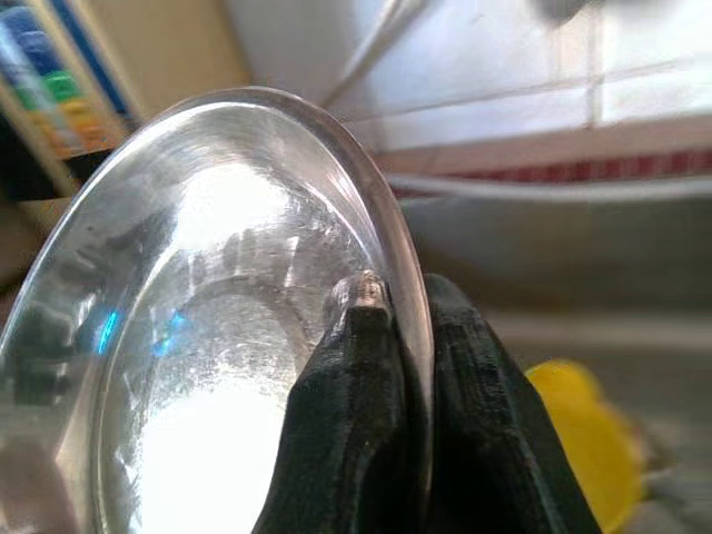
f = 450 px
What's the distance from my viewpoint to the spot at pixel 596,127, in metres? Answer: I'd estimate 0.36 m.
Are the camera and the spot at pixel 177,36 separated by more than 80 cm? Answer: No.
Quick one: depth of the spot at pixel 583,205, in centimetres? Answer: 31 cm from the camera.
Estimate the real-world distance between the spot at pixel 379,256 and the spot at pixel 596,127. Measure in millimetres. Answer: I'd say 354 mm.
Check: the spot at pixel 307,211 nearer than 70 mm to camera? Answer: No.
